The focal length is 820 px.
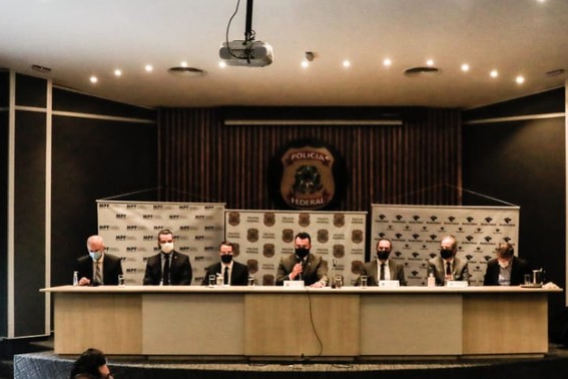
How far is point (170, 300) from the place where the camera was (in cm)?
776

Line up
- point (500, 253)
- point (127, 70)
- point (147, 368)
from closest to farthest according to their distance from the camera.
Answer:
1. point (147, 368)
2. point (500, 253)
3. point (127, 70)

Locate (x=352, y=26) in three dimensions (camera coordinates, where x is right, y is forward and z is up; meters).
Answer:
(0.70, 8.43, 1.66)

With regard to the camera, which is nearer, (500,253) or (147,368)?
(147,368)

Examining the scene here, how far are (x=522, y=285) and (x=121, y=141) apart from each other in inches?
262

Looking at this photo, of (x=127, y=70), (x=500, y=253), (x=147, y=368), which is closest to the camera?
(x=147, y=368)

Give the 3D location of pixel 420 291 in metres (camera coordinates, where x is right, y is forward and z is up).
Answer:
(1.27, 7.62, -0.95)

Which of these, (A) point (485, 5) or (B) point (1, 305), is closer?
(A) point (485, 5)

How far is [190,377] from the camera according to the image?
295 inches

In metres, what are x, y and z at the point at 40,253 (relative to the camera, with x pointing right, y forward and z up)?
(-3.18, 10.84, -0.83)

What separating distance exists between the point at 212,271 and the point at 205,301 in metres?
2.10

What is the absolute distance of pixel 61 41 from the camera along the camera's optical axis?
9.17m

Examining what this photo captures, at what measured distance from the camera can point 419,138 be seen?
12924 millimetres

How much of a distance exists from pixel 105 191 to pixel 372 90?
411 cm

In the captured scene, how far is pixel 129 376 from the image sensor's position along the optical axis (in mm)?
7603

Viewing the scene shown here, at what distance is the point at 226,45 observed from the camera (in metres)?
6.96

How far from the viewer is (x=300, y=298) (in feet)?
25.2

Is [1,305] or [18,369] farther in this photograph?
[1,305]

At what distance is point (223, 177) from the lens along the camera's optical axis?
1308 cm

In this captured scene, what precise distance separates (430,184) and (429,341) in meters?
5.50

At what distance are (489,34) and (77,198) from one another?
6036 mm

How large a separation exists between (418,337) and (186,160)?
6.35 meters

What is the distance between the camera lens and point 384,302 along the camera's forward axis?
770cm
